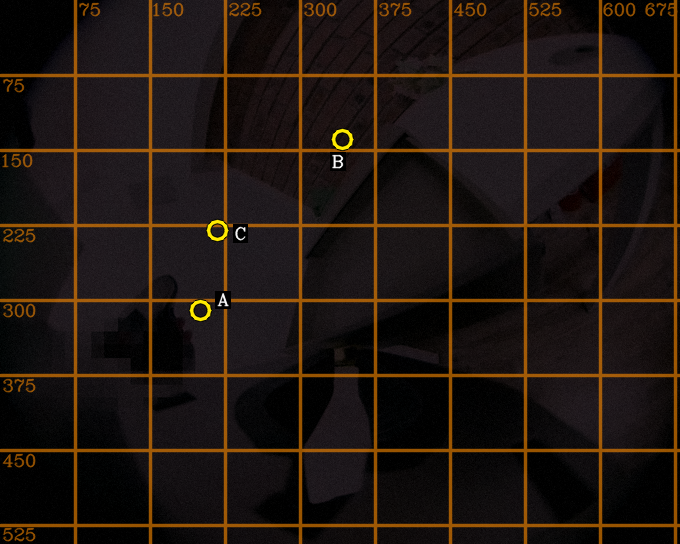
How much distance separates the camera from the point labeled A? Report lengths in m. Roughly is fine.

0.44

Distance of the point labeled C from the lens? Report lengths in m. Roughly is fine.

0.60

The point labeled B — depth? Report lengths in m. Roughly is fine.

0.50

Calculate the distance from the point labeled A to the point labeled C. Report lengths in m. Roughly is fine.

0.36

